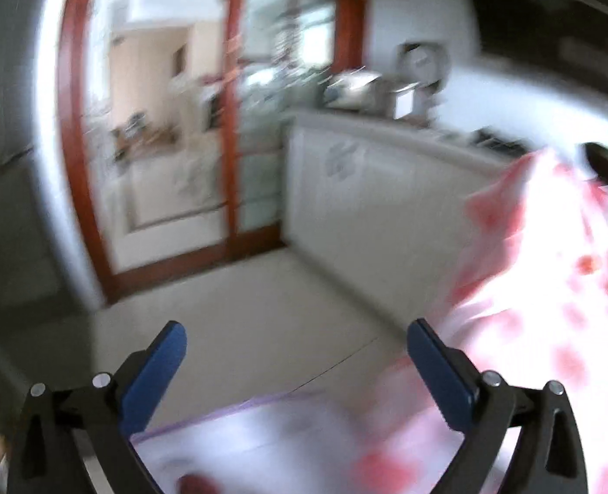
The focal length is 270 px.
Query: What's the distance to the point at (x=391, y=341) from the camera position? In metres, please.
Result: 1.01 meters
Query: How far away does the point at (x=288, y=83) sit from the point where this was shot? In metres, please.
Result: 1.25 meters
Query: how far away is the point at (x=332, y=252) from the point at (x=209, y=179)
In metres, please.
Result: 0.77 meters
